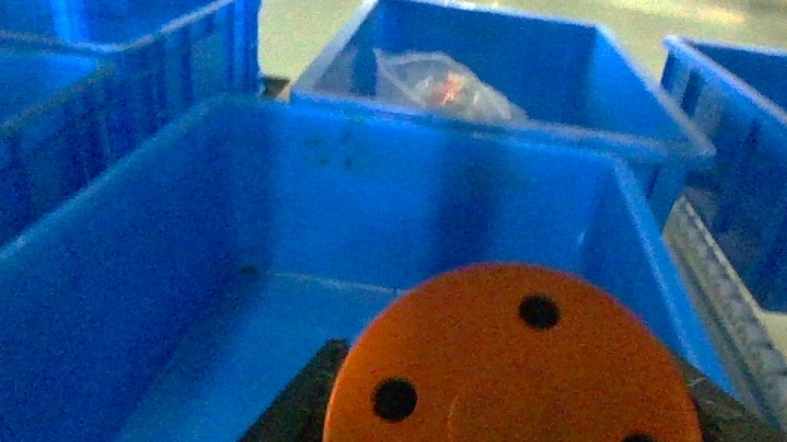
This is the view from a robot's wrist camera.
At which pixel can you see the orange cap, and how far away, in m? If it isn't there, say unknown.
[513, 429], 0.07 m
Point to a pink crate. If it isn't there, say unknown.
unknown
